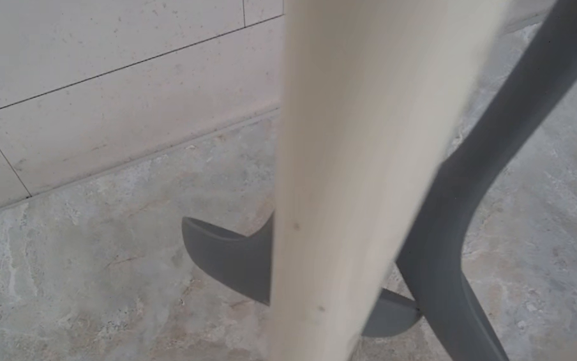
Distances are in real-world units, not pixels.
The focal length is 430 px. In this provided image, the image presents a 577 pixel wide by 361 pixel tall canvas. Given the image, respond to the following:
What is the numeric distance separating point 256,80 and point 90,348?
275 millimetres

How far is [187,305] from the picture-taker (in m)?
0.306

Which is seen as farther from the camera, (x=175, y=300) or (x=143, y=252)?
(x=143, y=252)

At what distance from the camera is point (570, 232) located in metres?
0.354

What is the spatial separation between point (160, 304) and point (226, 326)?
54 millimetres

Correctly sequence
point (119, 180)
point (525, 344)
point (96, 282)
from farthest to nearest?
point (119, 180) → point (96, 282) → point (525, 344)

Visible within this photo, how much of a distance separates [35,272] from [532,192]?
41.0 centimetres

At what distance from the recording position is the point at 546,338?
0.981ft

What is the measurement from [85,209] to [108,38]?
130 mm

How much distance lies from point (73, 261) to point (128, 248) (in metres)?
0.045

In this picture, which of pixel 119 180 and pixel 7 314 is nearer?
pixel 7 314

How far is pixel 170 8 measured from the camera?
36.1 cm

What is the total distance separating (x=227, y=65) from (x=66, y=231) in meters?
0.199

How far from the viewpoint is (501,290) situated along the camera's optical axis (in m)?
0.321

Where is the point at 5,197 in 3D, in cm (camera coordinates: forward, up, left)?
(38.1, -1.5, 26.5)

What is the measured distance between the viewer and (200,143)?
1.339 feet

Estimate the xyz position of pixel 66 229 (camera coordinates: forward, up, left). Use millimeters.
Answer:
(347, -39, 190)

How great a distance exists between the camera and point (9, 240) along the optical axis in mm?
340

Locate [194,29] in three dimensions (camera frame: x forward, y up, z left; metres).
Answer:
(0.379, 0.113, 0.080)

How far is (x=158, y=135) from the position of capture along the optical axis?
42.0cm

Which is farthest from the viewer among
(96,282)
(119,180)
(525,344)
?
(119,180)

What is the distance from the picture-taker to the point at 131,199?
1.204ft
